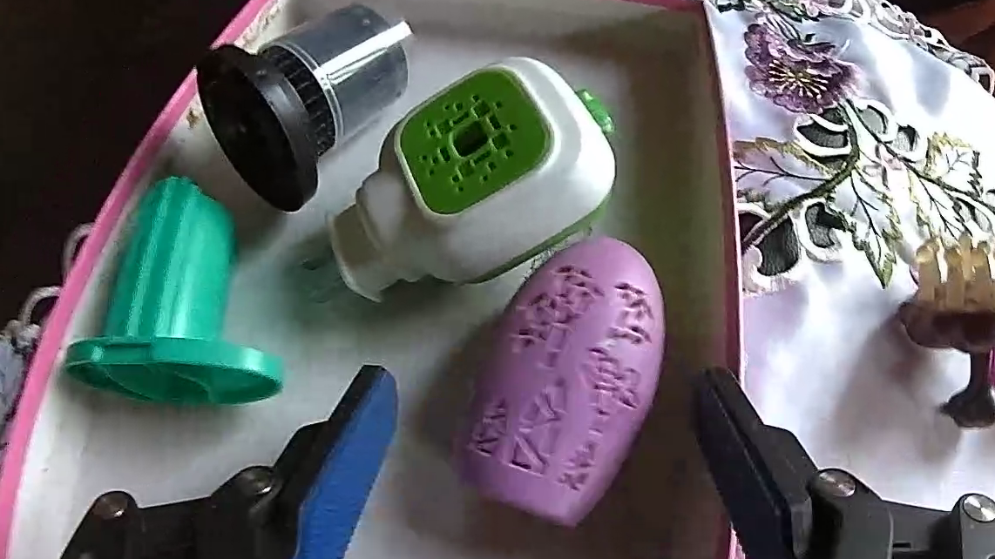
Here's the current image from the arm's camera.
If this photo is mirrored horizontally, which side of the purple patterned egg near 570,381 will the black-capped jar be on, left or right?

right

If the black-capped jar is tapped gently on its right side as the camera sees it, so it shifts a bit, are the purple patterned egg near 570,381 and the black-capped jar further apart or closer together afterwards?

further apart

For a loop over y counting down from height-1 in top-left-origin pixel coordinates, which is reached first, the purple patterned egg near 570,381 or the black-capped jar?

the purple patterned egg

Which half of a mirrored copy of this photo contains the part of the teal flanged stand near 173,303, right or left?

right

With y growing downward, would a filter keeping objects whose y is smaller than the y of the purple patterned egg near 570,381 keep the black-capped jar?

yes

